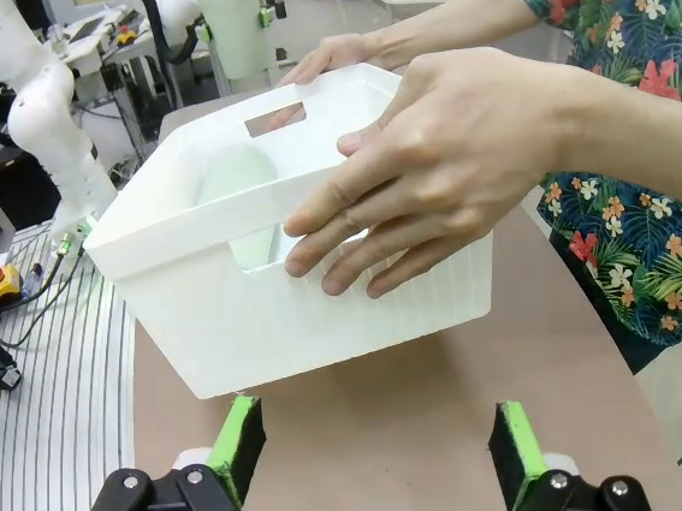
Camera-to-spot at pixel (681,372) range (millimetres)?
1298 mm

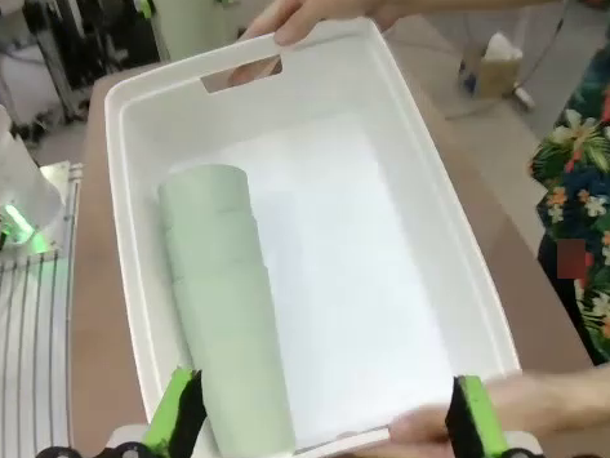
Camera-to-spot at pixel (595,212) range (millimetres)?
513 mm

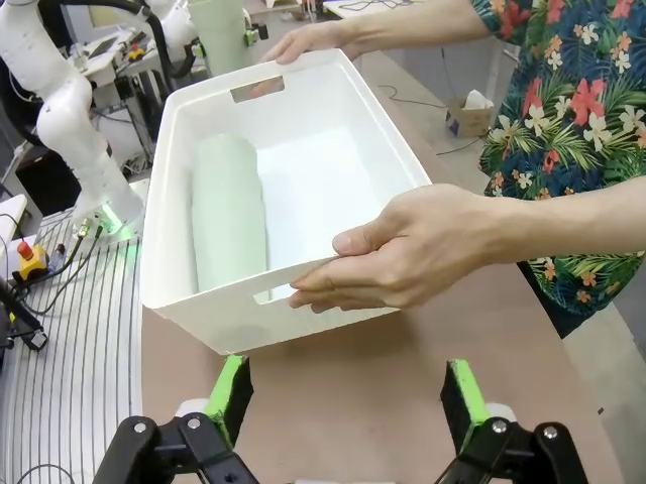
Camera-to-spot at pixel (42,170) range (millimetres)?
1739 mm

